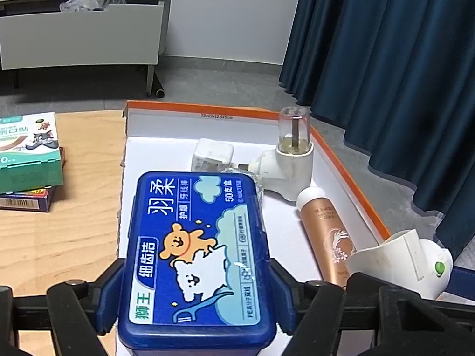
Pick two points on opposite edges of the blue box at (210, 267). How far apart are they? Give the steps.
Actual span ≈ 5.7 cm
Opposite edges: (124, 266), (268, 269)
Apparent span = √((268 − 124)² + (269 − 266)²) = 144 px
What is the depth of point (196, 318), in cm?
11.7
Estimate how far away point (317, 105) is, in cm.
152.5
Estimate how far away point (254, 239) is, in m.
0.143
